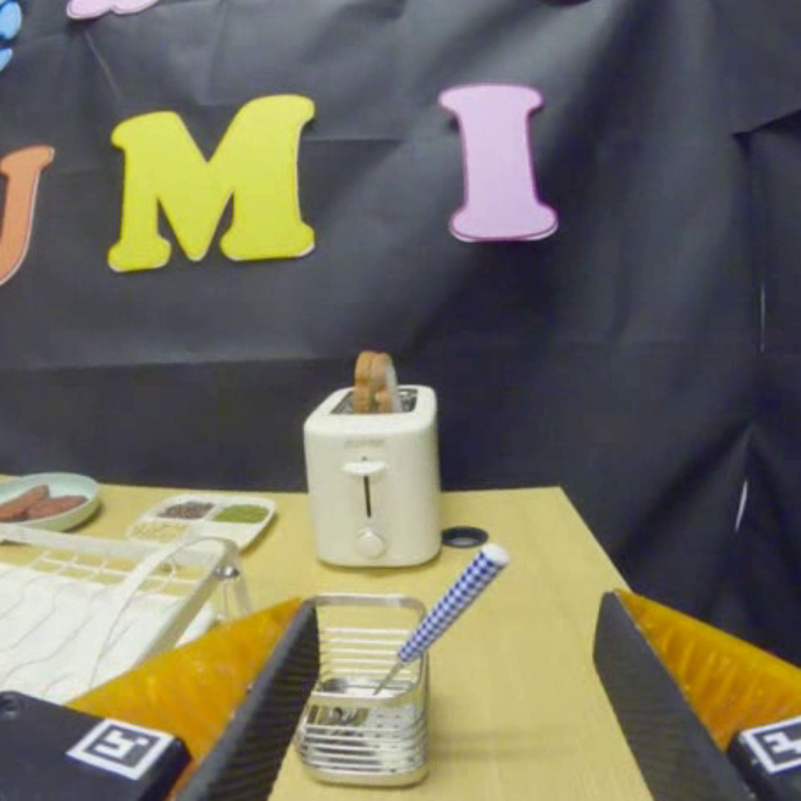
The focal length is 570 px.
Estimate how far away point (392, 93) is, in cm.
76.9
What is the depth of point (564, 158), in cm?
79.5
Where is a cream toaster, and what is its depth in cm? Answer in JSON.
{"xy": [368, 448], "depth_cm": 49.1}
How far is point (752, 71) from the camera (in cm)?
68.5
